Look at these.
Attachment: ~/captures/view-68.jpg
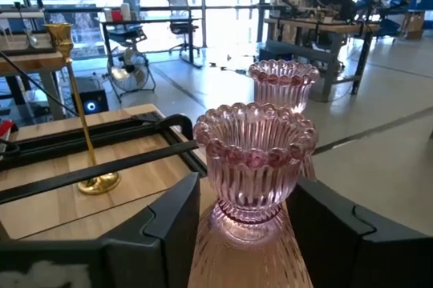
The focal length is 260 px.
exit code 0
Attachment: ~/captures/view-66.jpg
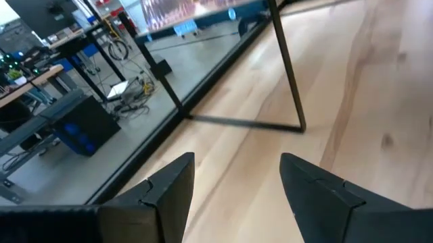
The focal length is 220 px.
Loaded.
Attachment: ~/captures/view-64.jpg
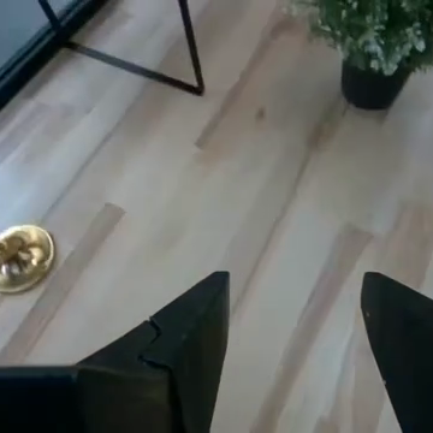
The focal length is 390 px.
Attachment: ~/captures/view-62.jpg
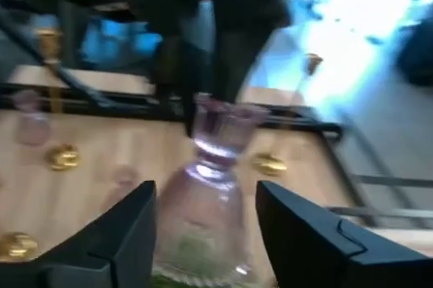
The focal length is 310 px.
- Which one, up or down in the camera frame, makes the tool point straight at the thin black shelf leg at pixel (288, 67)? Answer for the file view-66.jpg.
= up
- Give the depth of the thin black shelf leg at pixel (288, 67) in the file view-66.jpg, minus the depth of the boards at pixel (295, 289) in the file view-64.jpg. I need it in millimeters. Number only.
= -152
